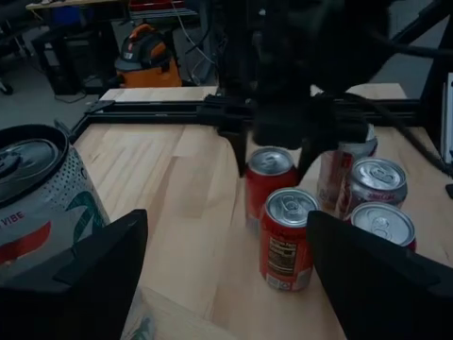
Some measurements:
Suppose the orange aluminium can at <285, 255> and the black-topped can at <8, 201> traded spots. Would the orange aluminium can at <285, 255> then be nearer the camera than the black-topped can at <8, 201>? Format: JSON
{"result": "yes"}
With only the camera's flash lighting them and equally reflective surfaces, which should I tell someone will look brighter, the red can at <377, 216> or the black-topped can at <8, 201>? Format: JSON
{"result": "the black-topped can"}
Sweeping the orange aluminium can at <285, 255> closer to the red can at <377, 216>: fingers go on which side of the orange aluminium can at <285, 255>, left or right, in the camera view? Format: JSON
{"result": "left"}
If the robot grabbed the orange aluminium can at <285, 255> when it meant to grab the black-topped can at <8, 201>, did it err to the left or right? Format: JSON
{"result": "right"}
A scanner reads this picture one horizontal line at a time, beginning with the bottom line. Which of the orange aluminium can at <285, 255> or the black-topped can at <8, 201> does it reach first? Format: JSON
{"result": "the orange aluminium can"}
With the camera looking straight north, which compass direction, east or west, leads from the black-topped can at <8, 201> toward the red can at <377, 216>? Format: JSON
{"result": "east"}
